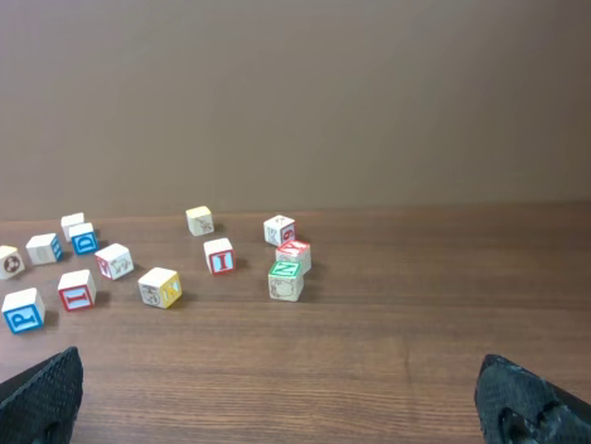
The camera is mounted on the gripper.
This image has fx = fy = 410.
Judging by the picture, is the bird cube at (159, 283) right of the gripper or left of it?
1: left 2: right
1
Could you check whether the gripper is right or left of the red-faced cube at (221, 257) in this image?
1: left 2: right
2
